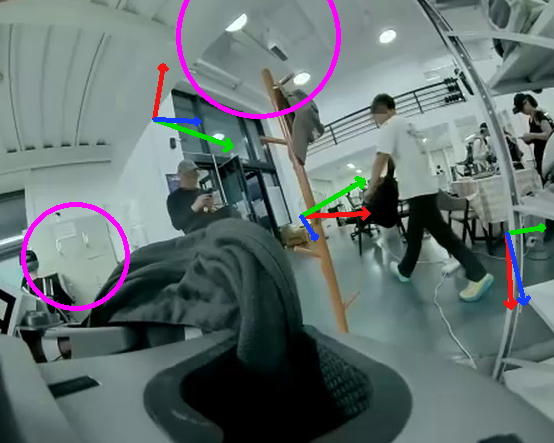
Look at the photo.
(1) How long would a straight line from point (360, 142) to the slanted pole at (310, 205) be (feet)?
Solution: 20.0 ft
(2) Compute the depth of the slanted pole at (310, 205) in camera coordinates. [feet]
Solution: 1.9 ft
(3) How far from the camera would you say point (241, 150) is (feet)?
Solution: 16.8 ft
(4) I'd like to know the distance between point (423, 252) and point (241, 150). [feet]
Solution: 15.8 ft
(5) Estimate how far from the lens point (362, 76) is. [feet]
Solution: 15.8 ft
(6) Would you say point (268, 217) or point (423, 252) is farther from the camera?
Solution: point (268, 217)
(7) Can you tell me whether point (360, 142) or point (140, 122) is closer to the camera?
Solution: point (140, 122)
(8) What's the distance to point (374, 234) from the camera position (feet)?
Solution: 12.7 ft
